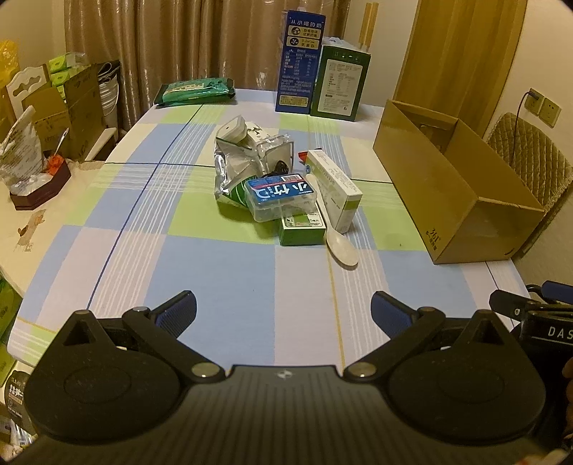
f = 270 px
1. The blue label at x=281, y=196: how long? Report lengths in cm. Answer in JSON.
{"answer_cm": 7.2}
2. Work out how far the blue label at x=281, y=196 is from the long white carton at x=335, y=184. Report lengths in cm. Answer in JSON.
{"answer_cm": 7.6}
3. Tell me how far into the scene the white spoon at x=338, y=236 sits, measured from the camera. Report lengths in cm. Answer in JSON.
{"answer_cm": 34.9}
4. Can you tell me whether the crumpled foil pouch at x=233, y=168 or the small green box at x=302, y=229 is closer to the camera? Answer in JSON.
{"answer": "small green box"}
